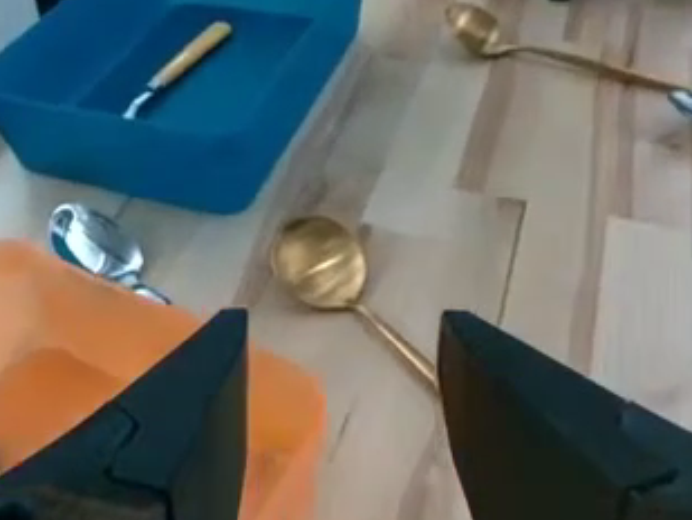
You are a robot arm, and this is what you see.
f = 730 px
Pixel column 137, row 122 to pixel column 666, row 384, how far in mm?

291 mm

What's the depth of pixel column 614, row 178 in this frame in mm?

441 mm

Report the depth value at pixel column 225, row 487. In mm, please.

84 mm

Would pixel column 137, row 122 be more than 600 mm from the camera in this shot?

no

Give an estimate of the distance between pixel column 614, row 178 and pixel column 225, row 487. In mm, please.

403 mm

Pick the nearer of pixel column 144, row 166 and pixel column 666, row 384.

pixel column 666, row 384

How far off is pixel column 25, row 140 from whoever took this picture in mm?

429 mm

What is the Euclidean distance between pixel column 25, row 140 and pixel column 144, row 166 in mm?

85 mm

